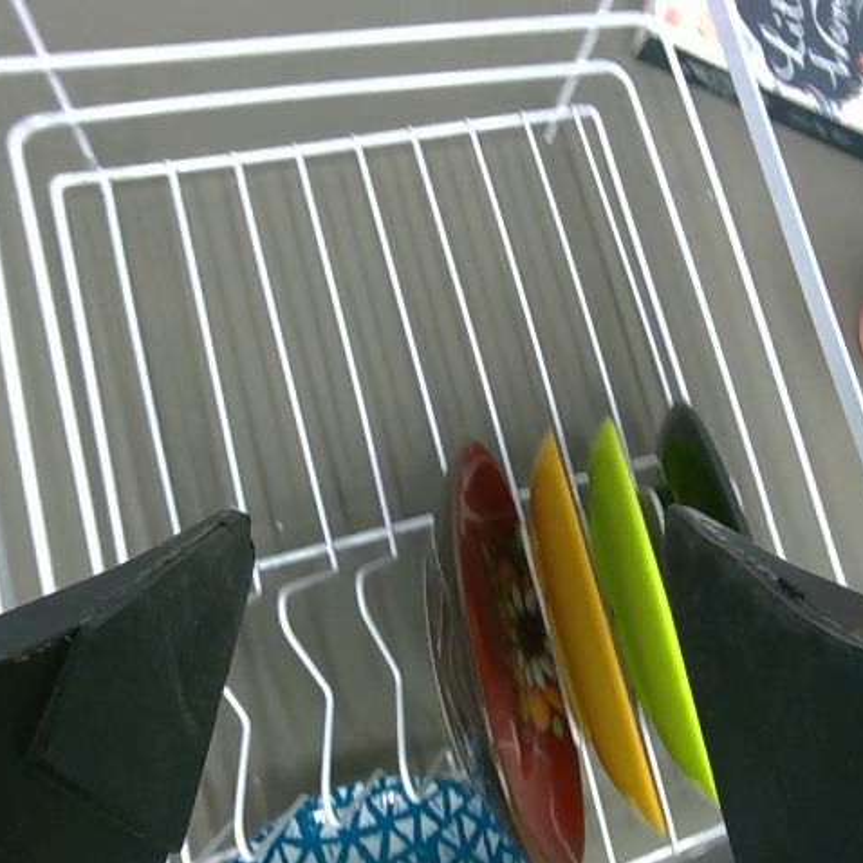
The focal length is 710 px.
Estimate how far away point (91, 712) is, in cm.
8.6
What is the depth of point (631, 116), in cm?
41.1
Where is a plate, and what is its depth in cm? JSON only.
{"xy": [598, 690], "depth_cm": 20.9}
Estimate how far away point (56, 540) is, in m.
0.303
